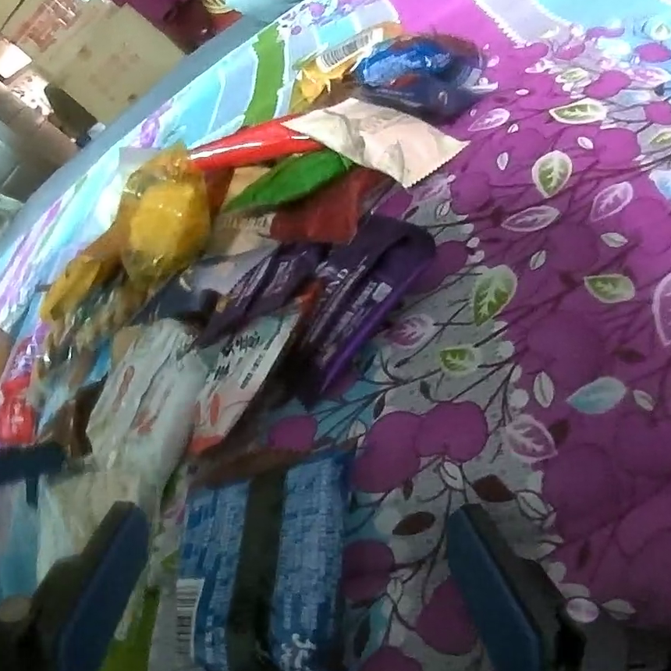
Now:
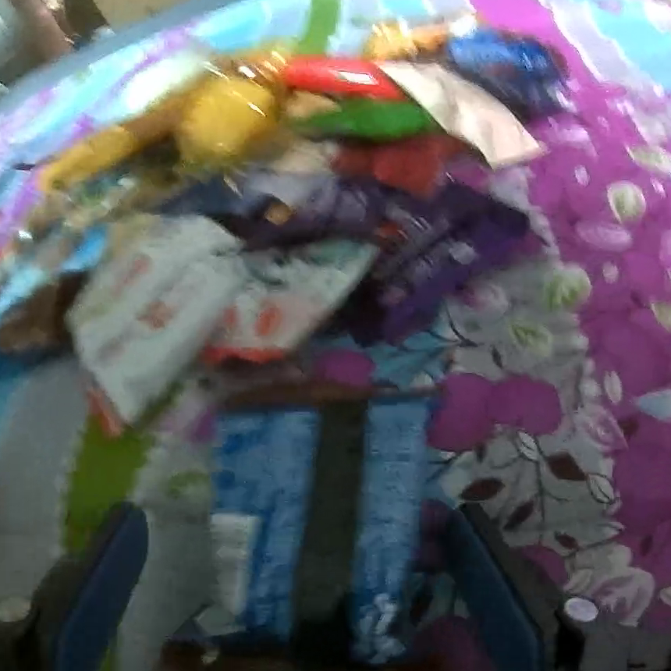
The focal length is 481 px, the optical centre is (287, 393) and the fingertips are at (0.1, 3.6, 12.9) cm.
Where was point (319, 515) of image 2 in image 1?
[247, 571]
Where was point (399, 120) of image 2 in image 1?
[314, 172]
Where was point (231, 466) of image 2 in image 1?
[191, 539]
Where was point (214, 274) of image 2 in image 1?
[179, 374]
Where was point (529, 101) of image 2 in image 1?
[434, 104]
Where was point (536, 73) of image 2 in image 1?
[439, 72]
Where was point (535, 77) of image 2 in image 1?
[439, 76]
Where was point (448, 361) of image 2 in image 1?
[380, 405]
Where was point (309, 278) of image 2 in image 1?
[243, 363]
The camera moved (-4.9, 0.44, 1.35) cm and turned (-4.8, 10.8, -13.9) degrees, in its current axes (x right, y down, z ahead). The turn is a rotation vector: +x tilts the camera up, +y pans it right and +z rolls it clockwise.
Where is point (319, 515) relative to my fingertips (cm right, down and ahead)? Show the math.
Match in image 1: (247, 571)
Lens distortion: small
With the camera's turn undone = (247, 571) rotated by (4.8, -10.8, 13.9) degrees = (118, 507)
Disparity in x = 118 − 319 = -201 px
Pixels from centre = 118 − 287 = -169 px
Depth = (focal length × move right − pixels from centre × move ahead) ÷ disparity = (481 × (-4.9) − (-169) × 1.35) ÷ (-201) = (-2356.9 − (-228.15)) ÷ (-201) = -2128.75 ÷ (-201) = 10.6 cm
Right of the camera = (x − centre x) × depth ÷ focal length = (319 − 287) × 10.6 ÷ 481 = 0.7 cm
Down from the camera = (y − centre y) × depth ÷ focal length = (515 − 393) × 10.6 ÷ 481 = 2.7 cm
Offset = (right, down, depth) − fingertips = (0.7, 2.7, 10.6) − (0.1, 3.6, 12.9) = (0.6, -0.9, -2.3) cm
Between the fingers? maybe
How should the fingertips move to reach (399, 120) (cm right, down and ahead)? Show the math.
Match in image 1: (314, 172)
Lens distortion: too large to triangulate
Depth ≈ 18.9 cm
Right of the camera ≈ 5.1 cm
Down from the camera ≈ -12.4 cm
Offset = (right, down, depth) − fingertips = (5.1, -12.4, 18.9) − (0.1, 3.6, 12.9) = (5.0, -16.0, 6.0) cm
Between the fingers? no
